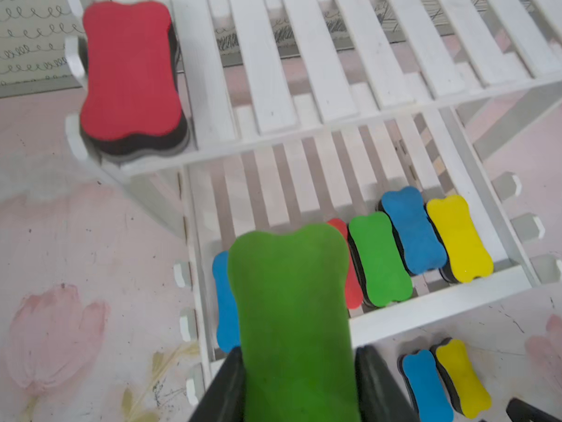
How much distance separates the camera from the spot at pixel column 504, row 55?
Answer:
From the lens, the spot at pixel column 504, row 55 is about 16.3 centimetres away.
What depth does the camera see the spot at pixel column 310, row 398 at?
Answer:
The camera is separated from the spot at pixel column 310, row 398 by 8.3 centimetres.
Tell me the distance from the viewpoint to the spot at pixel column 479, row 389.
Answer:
The spot at pixel column 479, row 389 lies at roughly 34.7 centimetres from the camera.
